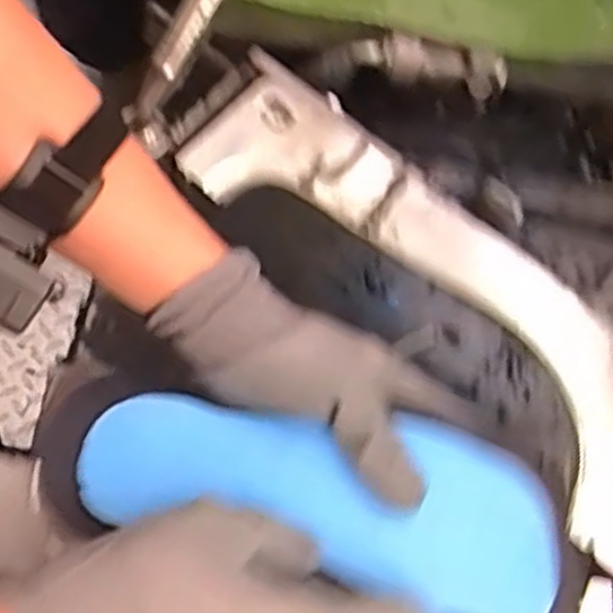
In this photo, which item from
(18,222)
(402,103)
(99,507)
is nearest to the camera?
(18,222)

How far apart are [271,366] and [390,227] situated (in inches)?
5.21

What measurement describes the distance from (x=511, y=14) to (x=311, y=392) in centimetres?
29.6

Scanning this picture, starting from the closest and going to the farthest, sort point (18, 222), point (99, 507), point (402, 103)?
point (18, 222) < point (99, 507) < point (402, 103)

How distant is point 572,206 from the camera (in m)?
0.683

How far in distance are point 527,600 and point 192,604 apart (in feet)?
0.566

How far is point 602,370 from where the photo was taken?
49.0 centimetres

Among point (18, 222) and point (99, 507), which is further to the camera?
point (99, 507)

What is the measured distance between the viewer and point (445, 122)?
69.3 cm

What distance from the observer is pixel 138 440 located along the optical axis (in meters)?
0.434

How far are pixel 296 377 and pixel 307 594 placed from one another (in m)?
0.099

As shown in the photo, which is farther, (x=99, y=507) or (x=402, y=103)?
(x=402, y=103)

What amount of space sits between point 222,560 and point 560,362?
8.87 inches

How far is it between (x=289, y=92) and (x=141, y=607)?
330 millimetres

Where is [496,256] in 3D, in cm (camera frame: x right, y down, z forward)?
(10.9, -3.0, 49.0)

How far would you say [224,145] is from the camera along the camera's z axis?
1.700 feet

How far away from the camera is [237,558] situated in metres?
0.372

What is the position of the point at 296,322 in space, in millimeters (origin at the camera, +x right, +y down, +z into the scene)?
(-6, 7, 425)

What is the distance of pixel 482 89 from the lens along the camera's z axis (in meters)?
0.515

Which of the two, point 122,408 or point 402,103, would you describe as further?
point 402,103

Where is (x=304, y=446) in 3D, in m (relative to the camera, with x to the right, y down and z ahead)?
(-0.002, 0.070, 0.435)

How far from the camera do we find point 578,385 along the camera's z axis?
19.11 inches

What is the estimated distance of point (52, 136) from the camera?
36.6 cm
